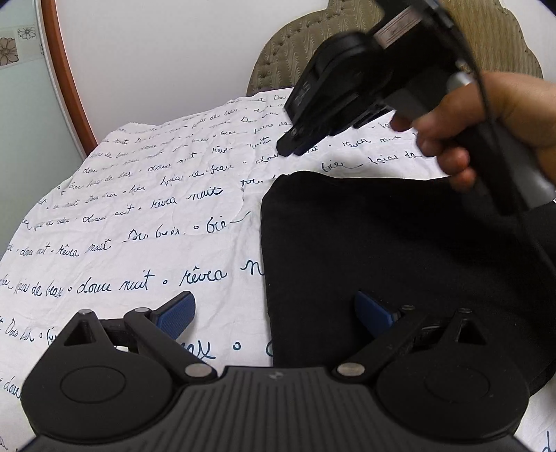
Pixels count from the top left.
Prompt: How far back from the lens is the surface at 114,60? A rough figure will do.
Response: About 0.75 metres.

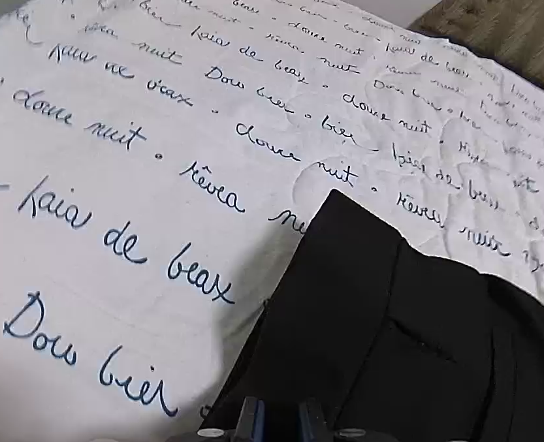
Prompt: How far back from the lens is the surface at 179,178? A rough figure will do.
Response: About 0.27 metres.

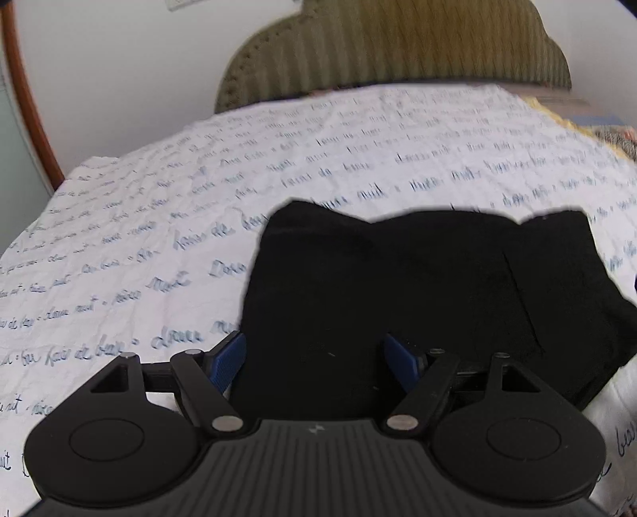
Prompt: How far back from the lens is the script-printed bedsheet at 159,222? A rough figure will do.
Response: About 0.35 metres.

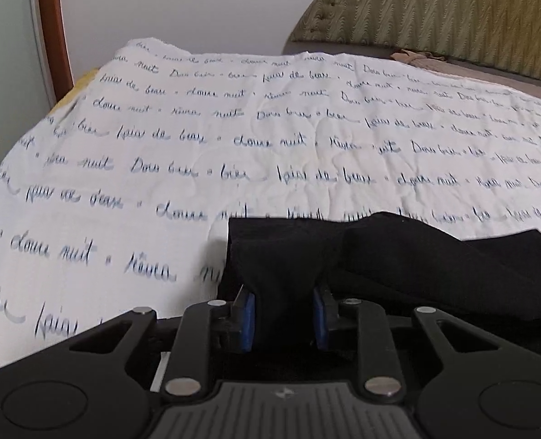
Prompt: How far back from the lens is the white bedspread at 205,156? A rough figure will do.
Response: About 0.37 metres.

